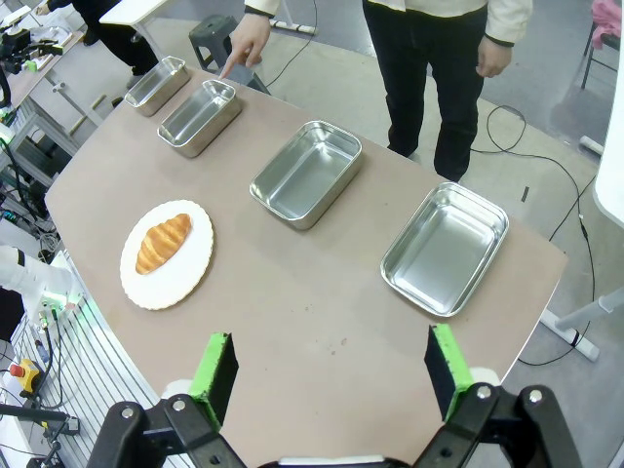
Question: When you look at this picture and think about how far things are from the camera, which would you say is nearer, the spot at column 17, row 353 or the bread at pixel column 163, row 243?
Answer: The bread at pixel column 163, row 243.

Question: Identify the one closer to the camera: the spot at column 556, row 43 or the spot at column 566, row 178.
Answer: The spot at column 566, row 178.

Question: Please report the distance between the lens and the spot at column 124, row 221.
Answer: 718mm.

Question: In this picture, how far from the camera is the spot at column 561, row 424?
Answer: 69mm.

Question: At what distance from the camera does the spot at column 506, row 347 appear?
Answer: 431mm.

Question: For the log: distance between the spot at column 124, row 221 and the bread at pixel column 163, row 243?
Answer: 185mm.

